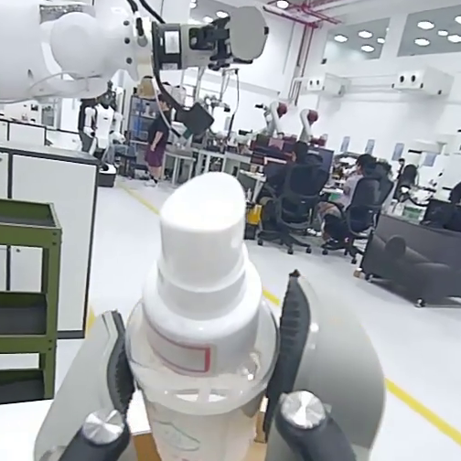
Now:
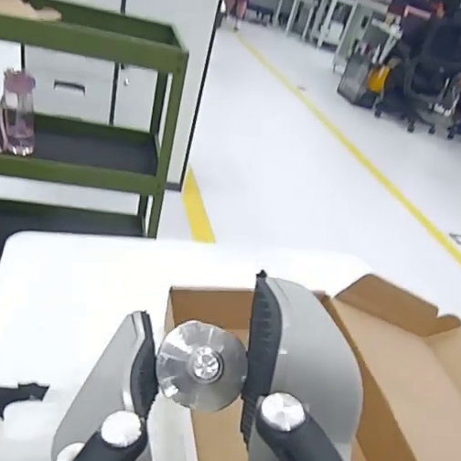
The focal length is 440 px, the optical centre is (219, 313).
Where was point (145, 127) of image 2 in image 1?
[38, 289]
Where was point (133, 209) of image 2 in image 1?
[33, 364]
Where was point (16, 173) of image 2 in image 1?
out of view
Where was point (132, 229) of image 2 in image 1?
[30, 385]
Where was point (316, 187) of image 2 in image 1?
hidden
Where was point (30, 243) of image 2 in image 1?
out of view
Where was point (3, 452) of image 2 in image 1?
out of view
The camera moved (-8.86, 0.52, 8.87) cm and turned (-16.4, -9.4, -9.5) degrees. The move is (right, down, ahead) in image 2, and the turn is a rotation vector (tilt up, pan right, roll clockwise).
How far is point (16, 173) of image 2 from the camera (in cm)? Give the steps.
In image 1: out of view, so can't triangulate
Depth ≈ 110.5 cm
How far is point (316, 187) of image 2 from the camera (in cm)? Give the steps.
In image 1: hidden, so can't triangulate
Depth ≈ 241.7 cm
